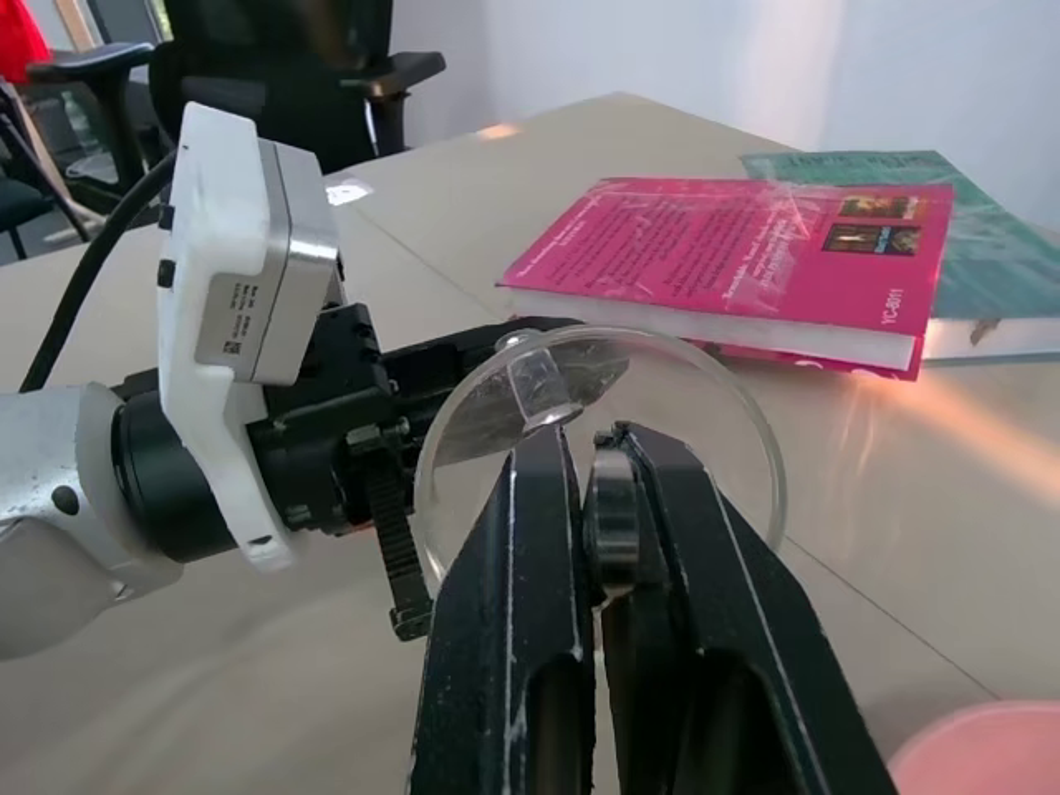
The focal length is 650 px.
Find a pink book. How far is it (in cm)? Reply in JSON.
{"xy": [815, 274], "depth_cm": 34.5}
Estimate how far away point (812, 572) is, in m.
0.273
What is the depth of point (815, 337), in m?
0.322
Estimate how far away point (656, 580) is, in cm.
6.5
